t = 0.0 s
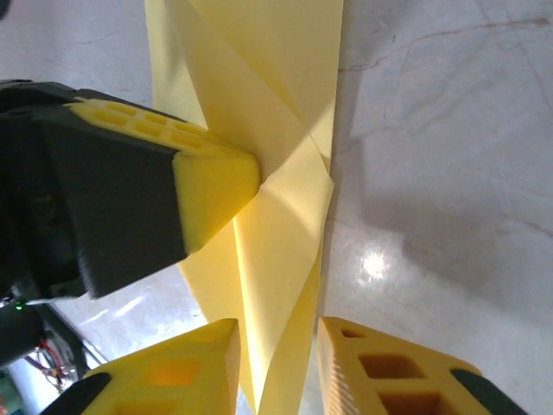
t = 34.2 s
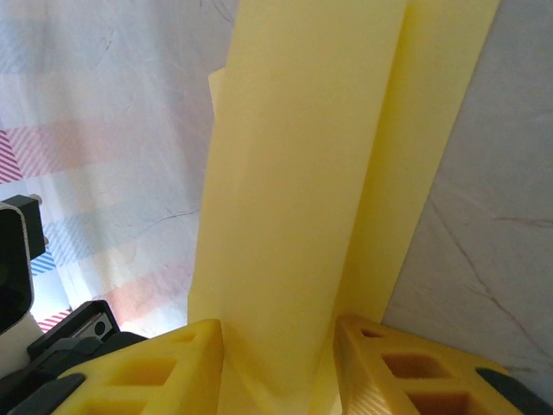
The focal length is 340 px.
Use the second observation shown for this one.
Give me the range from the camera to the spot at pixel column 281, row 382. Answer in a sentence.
From where the picture was taken, the spot at pixel column 281, row 382 is about 9.5 cm away.
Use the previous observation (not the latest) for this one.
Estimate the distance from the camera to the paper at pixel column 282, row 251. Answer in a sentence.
Seen from the camera, the paper at pixel column 282, row 251 lies at a depth of 13.2 cm.
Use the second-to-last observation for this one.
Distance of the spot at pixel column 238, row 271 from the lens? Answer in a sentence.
The spot at pixel column 238, row 271 is at a depth of 15.5 cm.
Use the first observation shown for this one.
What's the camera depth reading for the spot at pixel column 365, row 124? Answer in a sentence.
Measured from the camera, the spot at pixel column 365, row 124 is 10.2 cm away.
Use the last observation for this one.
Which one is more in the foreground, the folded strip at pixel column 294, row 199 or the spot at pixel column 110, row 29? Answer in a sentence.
Measured from the camera, the closer of the folded strip at pixel column 294, row 199 and the spot at pixel column 110, row 29 is the folded strip at pixel column 294, row 199.
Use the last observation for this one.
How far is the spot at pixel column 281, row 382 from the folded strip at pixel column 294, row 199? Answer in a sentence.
A string stretched from the spot at pixel column 281, row 382 to the folded strip at pixel column 294, row 199 would measure 5.3 cm.
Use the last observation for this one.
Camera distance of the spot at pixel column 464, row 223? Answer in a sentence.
The spot at pixel column 464, row 223 appears at a camera distance of 6.1 cm.
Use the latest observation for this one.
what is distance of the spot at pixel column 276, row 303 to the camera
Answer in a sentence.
The spot at pixel column 276, row 303 is at a depth of 9.0 cm.
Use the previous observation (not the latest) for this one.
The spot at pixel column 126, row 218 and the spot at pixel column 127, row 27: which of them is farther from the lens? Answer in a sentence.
From the camera's viewpoint, the farther of the spot at pixel column 126, row 218 and the spot at pixel column 127, row 27 is the spot at pixel column 127, row 27.
